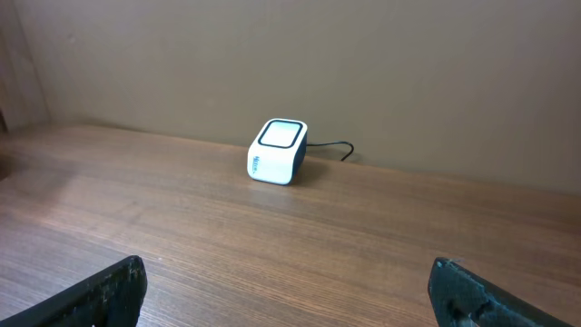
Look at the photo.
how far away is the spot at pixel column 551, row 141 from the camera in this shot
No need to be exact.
504 millimeters

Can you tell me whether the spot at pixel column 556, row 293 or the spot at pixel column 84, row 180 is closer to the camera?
the spot at pixel column 556, row 293

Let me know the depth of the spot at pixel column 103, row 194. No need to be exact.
502 millimeters

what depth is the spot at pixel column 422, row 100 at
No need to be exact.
549 millimeters

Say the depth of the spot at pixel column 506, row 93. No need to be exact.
499 millimeters

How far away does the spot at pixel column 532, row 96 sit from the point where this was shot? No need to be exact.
489 millimeters

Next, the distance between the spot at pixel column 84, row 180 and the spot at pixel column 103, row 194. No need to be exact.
83 millimeters

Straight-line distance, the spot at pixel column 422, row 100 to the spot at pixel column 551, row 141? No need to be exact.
223 millimeters

